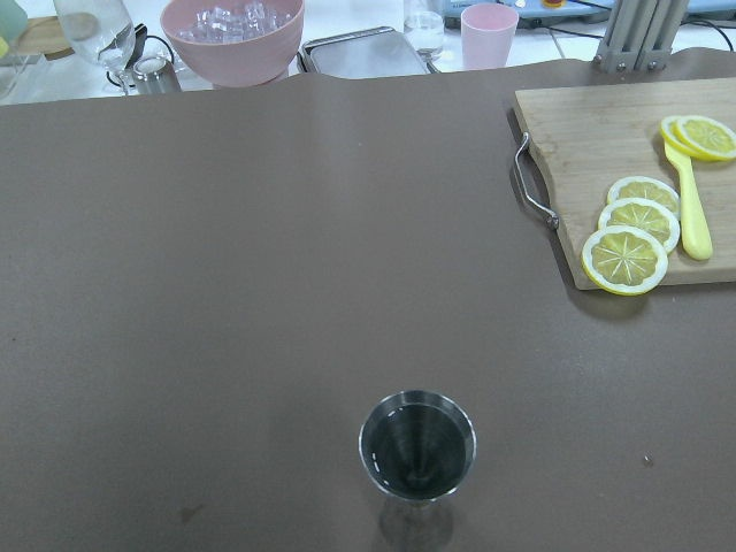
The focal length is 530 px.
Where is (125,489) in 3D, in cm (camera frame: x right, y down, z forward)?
(-14.9, 12.9, 32.8)

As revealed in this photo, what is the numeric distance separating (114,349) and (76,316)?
49 millimetres

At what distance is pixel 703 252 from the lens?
385mm

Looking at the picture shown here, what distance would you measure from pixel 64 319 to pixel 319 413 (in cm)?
21.7

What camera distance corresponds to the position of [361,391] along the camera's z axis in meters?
0.36

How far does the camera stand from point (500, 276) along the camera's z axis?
0.41 meters

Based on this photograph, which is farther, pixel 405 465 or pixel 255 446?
pixel 255 446

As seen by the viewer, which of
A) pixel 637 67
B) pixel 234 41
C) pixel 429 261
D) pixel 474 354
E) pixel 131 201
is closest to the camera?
pixel 474 354

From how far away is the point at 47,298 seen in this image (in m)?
0.42

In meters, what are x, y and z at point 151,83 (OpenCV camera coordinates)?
(-0.293, -0.264, 0.720)

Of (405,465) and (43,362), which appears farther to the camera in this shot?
(43,362)

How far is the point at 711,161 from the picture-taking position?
0.45 meters

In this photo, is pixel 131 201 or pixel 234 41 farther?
pixel 234 41

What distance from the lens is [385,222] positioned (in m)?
0.46

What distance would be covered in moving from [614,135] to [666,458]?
29.1cm

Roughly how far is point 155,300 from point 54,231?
0.446 feet

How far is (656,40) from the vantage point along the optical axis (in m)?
0.54

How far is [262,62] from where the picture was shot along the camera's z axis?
70.0 centimetres

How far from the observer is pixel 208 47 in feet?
2.19

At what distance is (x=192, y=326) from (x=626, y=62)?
50.0cm

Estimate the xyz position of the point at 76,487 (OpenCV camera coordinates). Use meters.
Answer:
(-0.181, 0.129, 0.330)

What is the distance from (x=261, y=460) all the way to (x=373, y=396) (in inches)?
3.22

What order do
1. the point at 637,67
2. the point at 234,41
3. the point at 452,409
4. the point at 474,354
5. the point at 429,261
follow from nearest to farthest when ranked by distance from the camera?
the point at 452,409
the point at 474,354
the point at 429,261
the point at 637,67
the point at 234,41
